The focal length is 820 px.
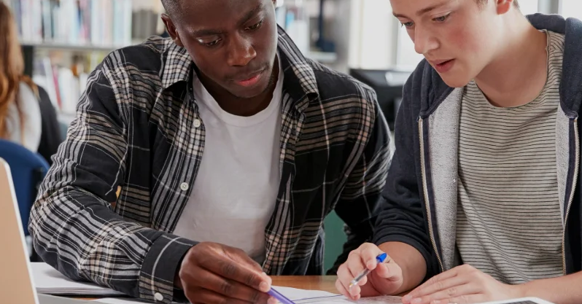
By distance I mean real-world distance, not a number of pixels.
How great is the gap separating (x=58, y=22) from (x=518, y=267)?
4310mm

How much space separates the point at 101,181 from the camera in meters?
1.39

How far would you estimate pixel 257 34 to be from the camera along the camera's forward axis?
1.42m

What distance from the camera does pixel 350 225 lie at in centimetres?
176

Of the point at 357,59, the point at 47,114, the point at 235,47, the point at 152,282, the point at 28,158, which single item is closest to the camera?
the point at 152,282

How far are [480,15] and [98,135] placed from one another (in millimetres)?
686

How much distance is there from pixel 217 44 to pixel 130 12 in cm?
403

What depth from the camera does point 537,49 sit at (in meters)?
1.41

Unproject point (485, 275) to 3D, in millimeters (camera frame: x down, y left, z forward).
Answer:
(161, -251, 1083)

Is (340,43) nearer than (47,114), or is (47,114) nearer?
(47,114)

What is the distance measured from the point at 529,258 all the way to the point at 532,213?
0.08 metres

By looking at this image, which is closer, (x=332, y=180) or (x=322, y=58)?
(x=332, y=180)

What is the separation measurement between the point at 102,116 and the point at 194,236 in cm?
30

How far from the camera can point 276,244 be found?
1.59m

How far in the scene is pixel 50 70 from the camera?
515cm

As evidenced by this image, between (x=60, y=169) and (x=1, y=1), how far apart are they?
7.17 ft

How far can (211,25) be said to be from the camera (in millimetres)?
1386

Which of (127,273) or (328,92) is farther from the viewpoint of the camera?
(328,92)

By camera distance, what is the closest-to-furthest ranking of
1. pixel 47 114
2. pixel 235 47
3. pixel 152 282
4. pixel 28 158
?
pixel 152 282 < pixel 235 47 < pixel 28 158 < pixel 47 114

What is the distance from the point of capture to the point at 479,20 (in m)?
1.31

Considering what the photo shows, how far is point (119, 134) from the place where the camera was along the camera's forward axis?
4.95ft

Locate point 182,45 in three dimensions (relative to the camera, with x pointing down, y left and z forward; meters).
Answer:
(-0.21, 0.21, 1.57)

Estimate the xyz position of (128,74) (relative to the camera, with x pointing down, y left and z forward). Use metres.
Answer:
(-0.15, 0.31, 1.55)
